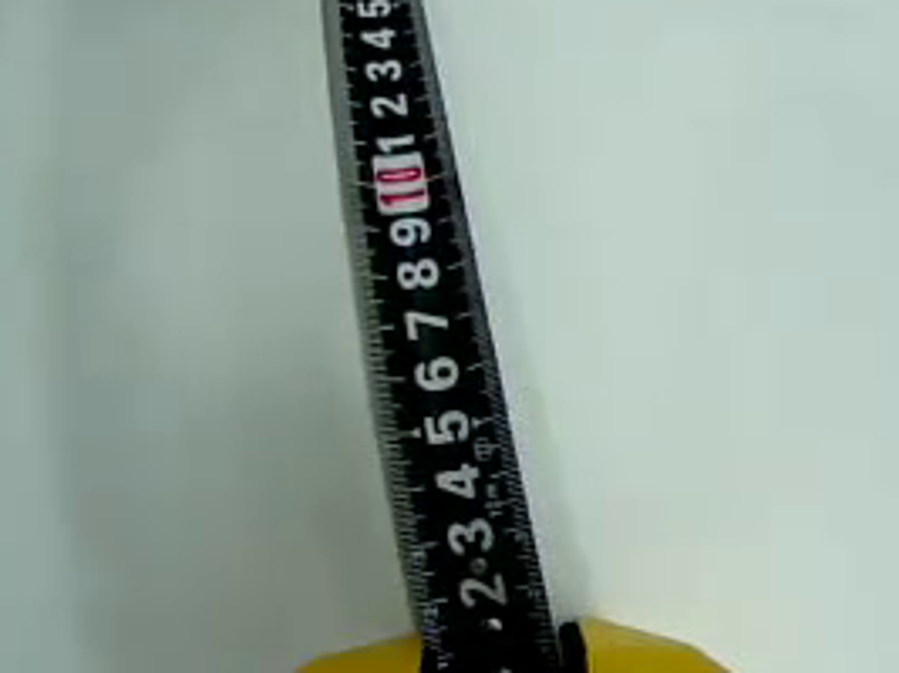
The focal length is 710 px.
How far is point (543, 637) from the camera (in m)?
0.111
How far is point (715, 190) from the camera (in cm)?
14.9
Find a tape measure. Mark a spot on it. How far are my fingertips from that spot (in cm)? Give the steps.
Where the fingertips would meet: at (535, 625), depth ≈ 12.5 cm
Tape measure: at (459, 513), depth ≈ 11.8 cm
Forward = object depth - fingertip depth = 11.8 - 12.5 = -0.7 cm
Right of the fingertips ≈ -1.3 cm
Down from the fingertips ≈ -2.5 cm
Distance = √(forward² + right² + down²) = √((-0.7)² + (-1.3)² + (-2.5)²) = 2.9 cm
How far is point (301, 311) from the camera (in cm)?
14.8
